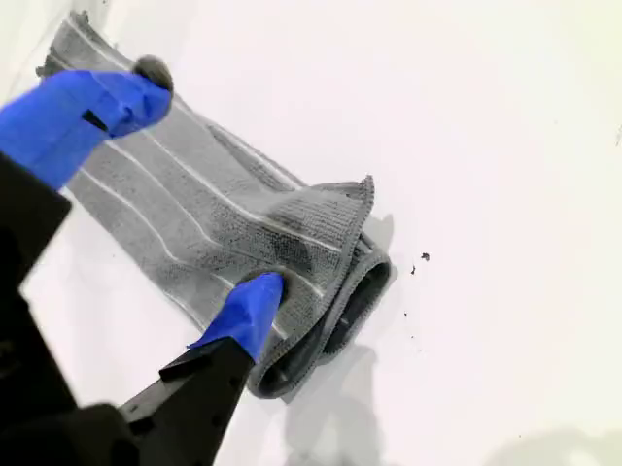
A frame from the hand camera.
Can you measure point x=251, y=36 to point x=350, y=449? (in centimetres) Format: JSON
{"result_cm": 23.8}
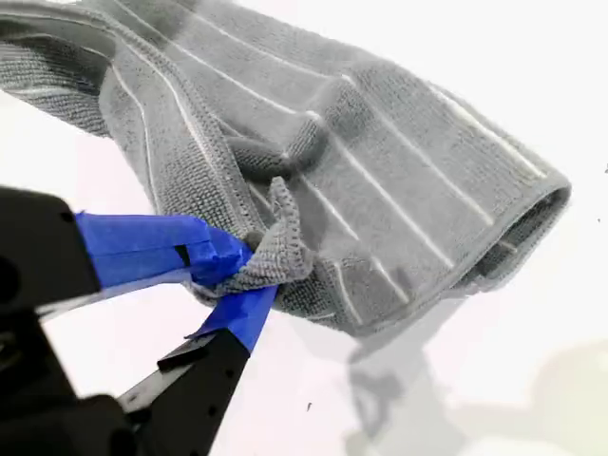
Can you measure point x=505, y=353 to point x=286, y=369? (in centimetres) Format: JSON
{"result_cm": 12.2}
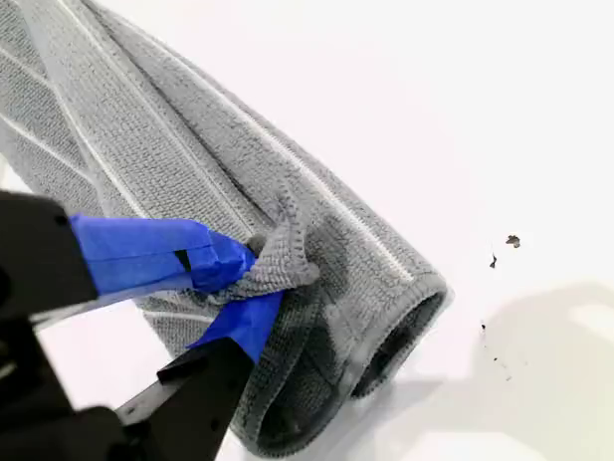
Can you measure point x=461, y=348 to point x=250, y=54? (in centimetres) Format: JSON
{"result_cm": 14.2}
